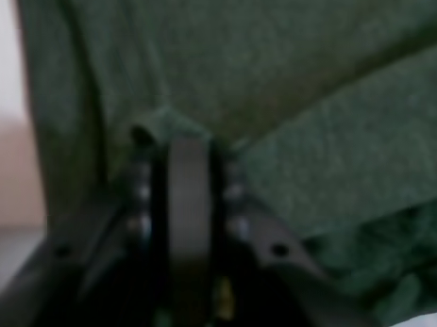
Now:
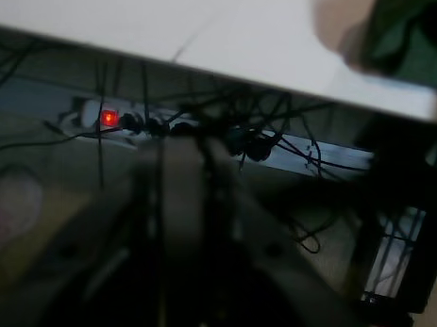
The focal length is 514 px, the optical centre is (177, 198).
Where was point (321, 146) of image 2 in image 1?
hidden
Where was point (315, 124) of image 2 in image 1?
hidden
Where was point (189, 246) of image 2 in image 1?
on the gripper
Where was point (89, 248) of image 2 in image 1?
on the gripper
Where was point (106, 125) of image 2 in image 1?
hidden
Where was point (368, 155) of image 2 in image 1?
hidden
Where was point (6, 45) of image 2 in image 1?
out of view
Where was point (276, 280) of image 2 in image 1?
on the gripper
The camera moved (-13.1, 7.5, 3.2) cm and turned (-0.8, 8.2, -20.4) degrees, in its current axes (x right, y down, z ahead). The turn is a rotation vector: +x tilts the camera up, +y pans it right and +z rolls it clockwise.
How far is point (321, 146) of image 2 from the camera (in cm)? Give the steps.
In image 1: hidden, so can't triangulate
Estimated depth ≈ 84.5 cm
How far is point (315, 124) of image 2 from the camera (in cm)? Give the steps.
In image 1: hidden, so can't triangulate
Estimated depth ≈ 83.7 cm
